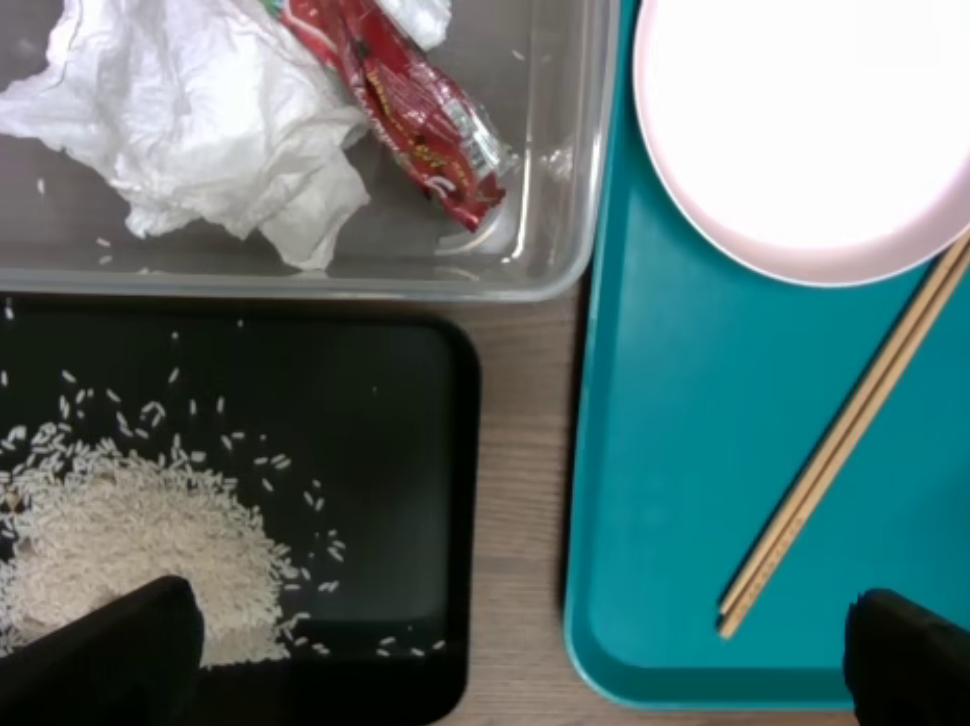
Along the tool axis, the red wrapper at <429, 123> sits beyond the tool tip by 21.2 centimetres.
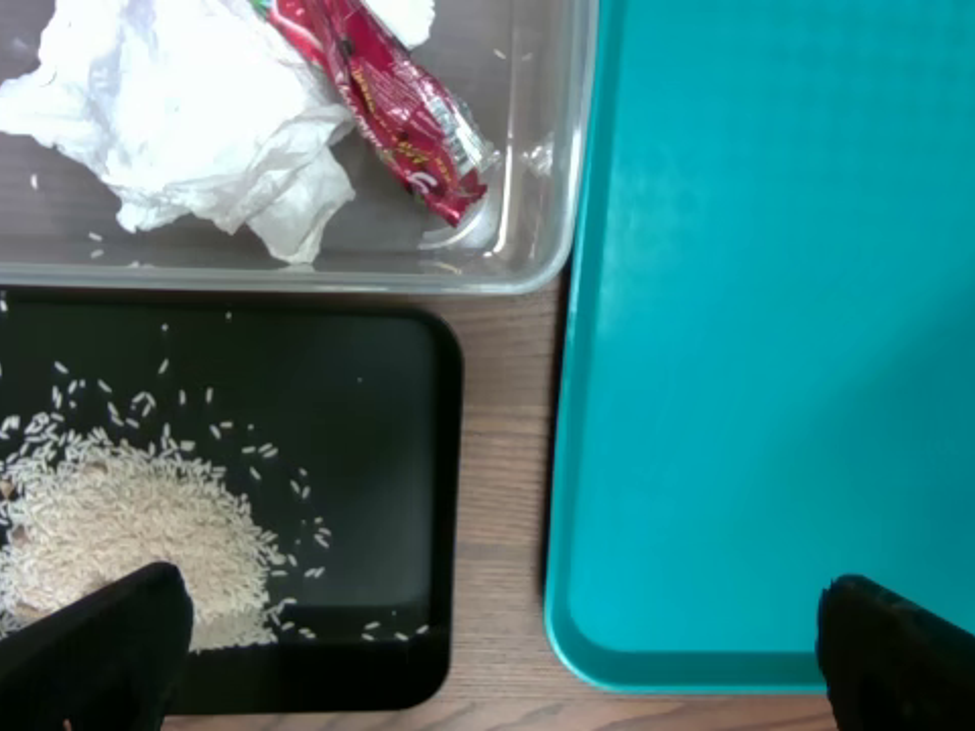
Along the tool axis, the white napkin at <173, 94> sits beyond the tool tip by 18.8 centimetres.
